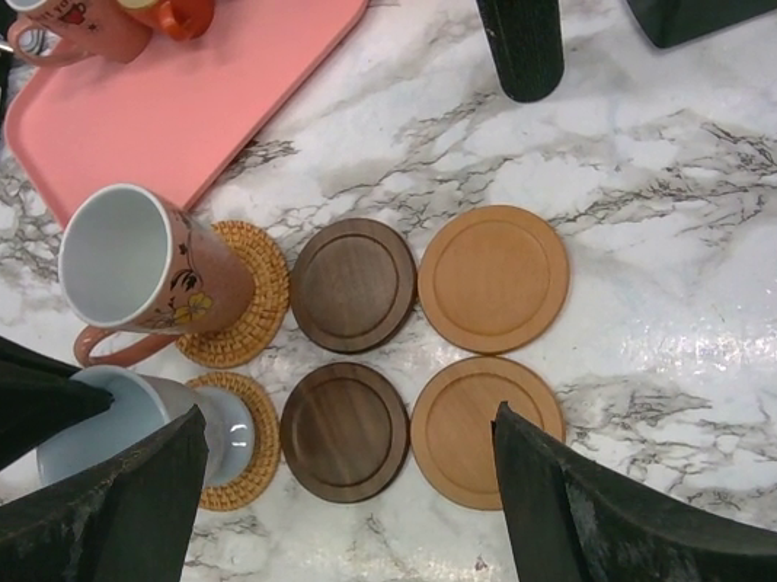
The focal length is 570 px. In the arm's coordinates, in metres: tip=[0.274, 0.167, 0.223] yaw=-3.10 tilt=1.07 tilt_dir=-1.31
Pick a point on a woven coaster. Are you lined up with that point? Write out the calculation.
Woven coaster: at (230, 348)
Spot straight below the gripper: (491, 435)
Error right in the picture ≈ -0.179 m
Error up in the picture ≈ 0.063 m
Picture right, in the arm's axes = (cos(yaw), sin(yaw)) = (cos(-3.10), sin(-3.10)) = (-0.999, -0.042)
Picture up, in the arm's axes = (-sin(yaw), cos(yaw)) = (0.042, -0.999)
Move = error right * picture right + error up * picture up = -0.179 * (-0.999, -0.042) + 0.063 * (0.042, -0.999) = (0.181, -0.055) m
New position = tip + move = (0.274, 0.167) + (0.181, -0.055) = (0.455, 0.112) m
Distance to move = sqrt(0.181^2 + (-0.055)^2) = 0.189 m
Lined up (within 0.02 m)? 0.189 >= 0.02, so no
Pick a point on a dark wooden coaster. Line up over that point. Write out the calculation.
Dark wooden coaster: at (344, 421)
Spot straight below the gripper: (491, 435)
Error right in the picture ≈ -0.093 m
Error up in the picture ≈ 0.011 m
Picture right, in the arm's axes = (cos(yaw), sin(yaw)) = (cos(-3.10), sin(-3.10)) = (-0.999, -0.042)
Picture up, in the arm's axes = (-sin(yaw), cos(yaw)) = (0.042, -0.999)
Move = error right * picture right + error up * picture up = -0.093 * (-0.999, -0.042) + 0.011 * (0.042, -0.999) = (0.093, -0.007) m
New position = tip + move = (0.274, 0.167) + (0.093, -0.007) = (0.367, 0.160) m
Distance to move = sqrt(0.093^2 + (-0.007)^2) = 0.093 m
Lined up before the move (within 0.02 m)? 0.093 >= 0.02, so no
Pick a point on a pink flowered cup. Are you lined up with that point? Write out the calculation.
Pink flowered cup: at (140, 268)
Spot straight below the gripper: (491, 435)
Error right in the picture ≈ -0.207 m
Error up in the picture ≈ 0.109 m
Picture right, in the arm's axes = (cos(yaw), sin(yaw)) = (cos(-3.10), sin(-3.10)) = (-0.999, -0.042)
Picture up, in the arm's axes = (-sin(yaw), cos(yaw)) = (0.042, -0.999)
Move = error right * picture right + error up * picture up = -0.207 * (-0.999, -0.042) + 0.109 * (0.042, -0.999) = (0.211, -0.100) m
New position = tip + move = (0.274, 0.167) + (0.211, -0.100) = (0.485, 0.067) m
Distance to move = sqrt(0.211^2 + (-0.100)^2) = 0.233 m
Lined up (within 0.02 m)? 0.233 >= 0.02, so no
